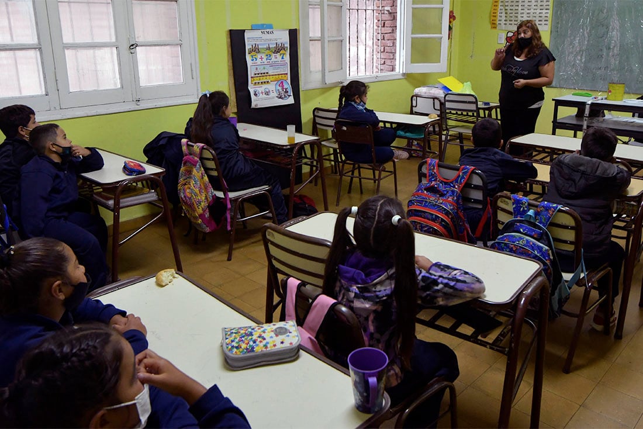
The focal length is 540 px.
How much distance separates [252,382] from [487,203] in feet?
5.66

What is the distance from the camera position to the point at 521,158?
12.0ft

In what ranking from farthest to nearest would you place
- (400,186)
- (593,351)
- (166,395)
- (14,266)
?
(400,186)
(593,351)
(14,266)
(166,395)

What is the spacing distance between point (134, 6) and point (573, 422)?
3.66m

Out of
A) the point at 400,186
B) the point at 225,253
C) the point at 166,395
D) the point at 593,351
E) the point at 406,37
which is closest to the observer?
the point at 166,395

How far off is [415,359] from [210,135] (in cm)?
229

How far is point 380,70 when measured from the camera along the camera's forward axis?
249 inches

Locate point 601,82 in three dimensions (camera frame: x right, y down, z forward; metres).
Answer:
(3.14, -1.48, 6.02)

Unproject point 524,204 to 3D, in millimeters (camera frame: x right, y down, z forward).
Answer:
(799, -40, 2115)

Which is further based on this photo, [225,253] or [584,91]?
[584,91]

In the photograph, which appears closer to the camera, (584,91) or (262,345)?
(262,345)

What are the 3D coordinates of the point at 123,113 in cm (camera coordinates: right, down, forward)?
(-141, -72, 382)

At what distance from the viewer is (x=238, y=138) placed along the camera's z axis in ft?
11.9

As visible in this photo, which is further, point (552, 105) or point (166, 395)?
point (552, 105)

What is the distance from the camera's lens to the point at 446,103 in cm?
546

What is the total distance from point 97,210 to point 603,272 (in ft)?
9.27

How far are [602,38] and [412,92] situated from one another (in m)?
2.11

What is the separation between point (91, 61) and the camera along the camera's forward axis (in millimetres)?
3654

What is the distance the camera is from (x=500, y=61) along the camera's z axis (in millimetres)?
4812

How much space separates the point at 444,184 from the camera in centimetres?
259

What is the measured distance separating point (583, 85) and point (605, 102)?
1796 millimetres

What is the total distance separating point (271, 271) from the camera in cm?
199

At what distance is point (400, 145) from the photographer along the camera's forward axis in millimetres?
6344
